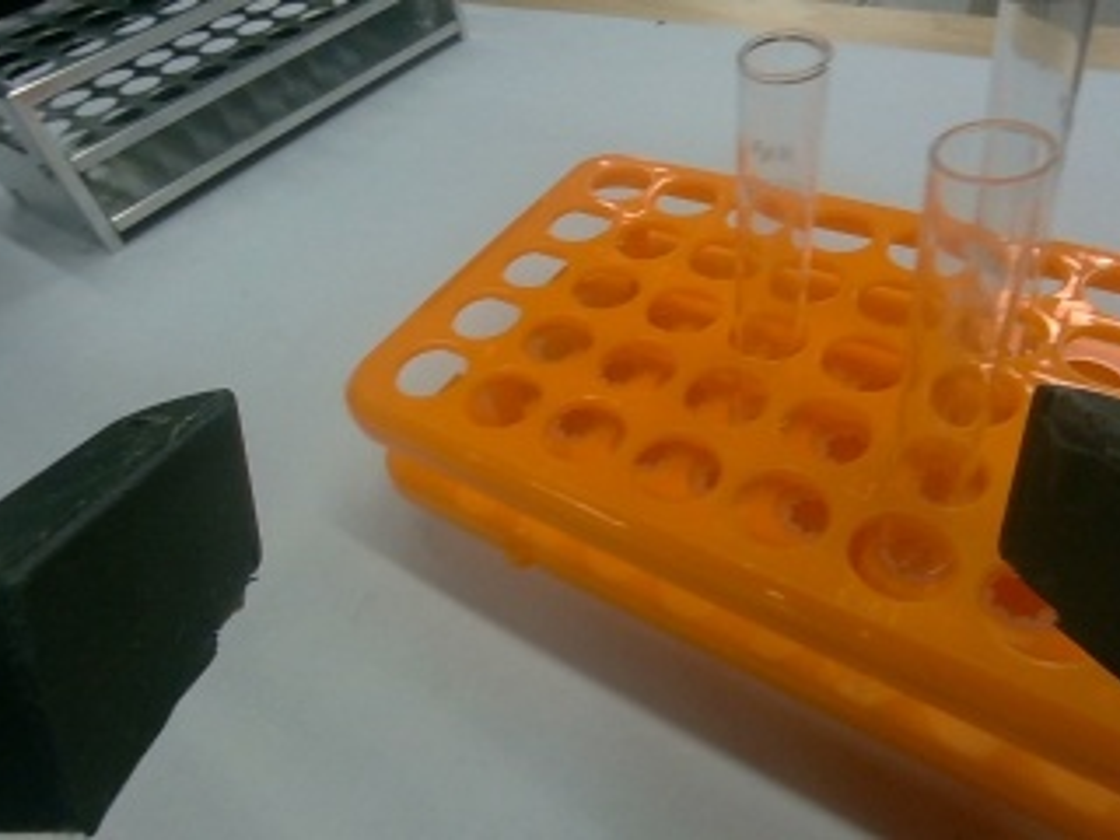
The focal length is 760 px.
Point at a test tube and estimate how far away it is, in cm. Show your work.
Position in the image: (778, 183)
Endpoints: (736, 194), (813, 196)
Apparent size = √((813 − 736)² + (196 − 194)²) = 77 px
Real size ≈ 1.4 cm
Distance = focal length × real size / apparent size = 760 × 1.4 / 77 = 13.8 cm
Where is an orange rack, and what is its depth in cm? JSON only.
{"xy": [652, 460], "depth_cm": 15.9}
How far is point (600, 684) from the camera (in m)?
0.176
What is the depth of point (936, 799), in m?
0.150
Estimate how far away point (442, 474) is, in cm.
18.0
